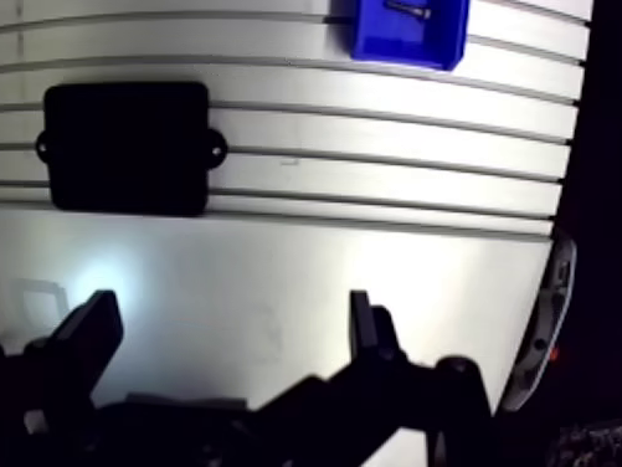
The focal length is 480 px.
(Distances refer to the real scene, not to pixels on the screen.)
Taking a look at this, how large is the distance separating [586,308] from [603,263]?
0.682ft

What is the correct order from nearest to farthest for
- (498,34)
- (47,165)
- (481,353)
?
(498,34) → (47,165) → (481,353)

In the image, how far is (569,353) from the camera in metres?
1.80

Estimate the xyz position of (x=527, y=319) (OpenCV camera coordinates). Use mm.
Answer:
(294, 116, 593)

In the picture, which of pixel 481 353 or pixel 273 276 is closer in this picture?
pixel 273 276

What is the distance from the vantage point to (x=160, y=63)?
48.1cm

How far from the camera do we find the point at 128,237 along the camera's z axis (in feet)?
1.81

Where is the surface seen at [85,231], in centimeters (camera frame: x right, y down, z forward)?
(-28.2, -0.4, 54.8)

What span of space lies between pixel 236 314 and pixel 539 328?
409mm

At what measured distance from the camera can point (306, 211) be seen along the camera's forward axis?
549 millimetres

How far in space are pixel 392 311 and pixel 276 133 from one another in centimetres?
26.1

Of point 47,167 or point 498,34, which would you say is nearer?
point 498,34

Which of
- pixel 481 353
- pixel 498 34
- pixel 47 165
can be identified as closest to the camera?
pixel 498 34

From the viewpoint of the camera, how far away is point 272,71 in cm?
48.5

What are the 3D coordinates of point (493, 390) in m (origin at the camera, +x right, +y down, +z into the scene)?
(0.271, 0.232, 0.643)

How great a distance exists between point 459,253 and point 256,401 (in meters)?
0.35

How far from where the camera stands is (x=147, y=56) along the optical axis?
1.567 ft

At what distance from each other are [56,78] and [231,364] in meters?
0.43

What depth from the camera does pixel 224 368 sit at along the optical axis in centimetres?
62.5

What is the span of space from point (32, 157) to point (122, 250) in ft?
0.55

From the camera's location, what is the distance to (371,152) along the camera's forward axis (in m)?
0.52

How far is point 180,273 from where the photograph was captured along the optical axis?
56.9cm
